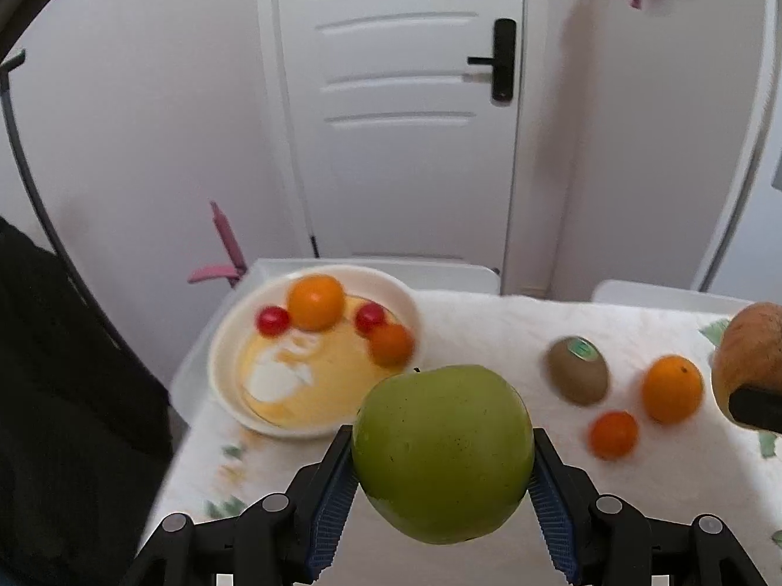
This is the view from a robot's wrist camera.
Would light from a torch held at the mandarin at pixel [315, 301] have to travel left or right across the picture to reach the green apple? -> right
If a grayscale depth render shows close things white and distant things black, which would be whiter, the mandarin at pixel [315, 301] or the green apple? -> the green apple
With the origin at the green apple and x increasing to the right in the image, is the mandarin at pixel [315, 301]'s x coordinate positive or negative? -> negative
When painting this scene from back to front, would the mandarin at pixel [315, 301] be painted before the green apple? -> yes
